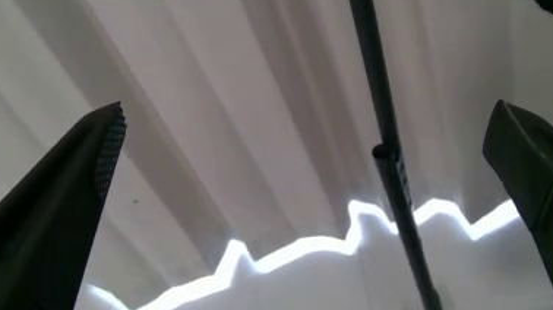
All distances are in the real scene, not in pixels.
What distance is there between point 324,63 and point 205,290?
701 mm

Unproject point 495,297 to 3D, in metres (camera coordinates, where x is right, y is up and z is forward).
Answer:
(0.492, -0.321, 1.105)

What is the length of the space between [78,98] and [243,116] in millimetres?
356

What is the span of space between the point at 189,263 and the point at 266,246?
9.13 inches

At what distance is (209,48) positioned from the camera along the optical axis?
3.085 feet

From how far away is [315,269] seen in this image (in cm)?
125.1

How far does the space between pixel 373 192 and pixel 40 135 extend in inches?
32.85

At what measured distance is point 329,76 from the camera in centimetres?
101.8

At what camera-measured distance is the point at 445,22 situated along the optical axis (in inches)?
36.17

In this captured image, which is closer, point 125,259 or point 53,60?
point 53,60

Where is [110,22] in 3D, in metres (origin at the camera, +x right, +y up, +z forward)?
(-0.318, 0.253, 0.894)

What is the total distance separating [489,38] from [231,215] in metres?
0.775

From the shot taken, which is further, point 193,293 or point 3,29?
point 193,293

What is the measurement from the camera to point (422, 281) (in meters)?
0.709

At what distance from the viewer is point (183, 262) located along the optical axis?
1.374m

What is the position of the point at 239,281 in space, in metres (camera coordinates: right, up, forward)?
(-0.101, -0.336, 1.294)

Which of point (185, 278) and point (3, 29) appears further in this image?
point (185, 278)

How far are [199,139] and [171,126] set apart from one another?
72 millimetres

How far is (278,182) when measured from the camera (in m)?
1.224

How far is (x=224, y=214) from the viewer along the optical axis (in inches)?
52.09

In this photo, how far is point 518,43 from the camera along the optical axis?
3.135 ft
